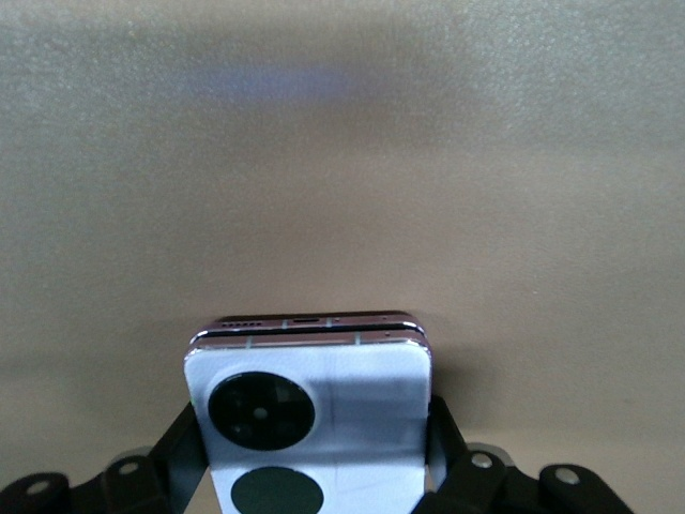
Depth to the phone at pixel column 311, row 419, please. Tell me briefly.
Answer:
The phone at pixel column 311, row 419 lies at roughly 5.0 in from the camera.
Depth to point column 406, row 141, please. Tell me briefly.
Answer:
Point column 406, row 141 lies at roughly 4.3 in from the camera.
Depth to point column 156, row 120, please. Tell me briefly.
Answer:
Point column 156, row 120 lies at roughly 4.2 in from the camera.
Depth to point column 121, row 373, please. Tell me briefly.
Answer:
Point column 121, row 373 lies at roughly 5.6 in from the camera.
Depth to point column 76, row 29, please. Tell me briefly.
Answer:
Point column 76, row 29 lies at roughly 3.9 in from the camera.
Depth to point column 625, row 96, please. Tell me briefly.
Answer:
Point column 625, row 96 lies at roughly 4.0 in from the camera.
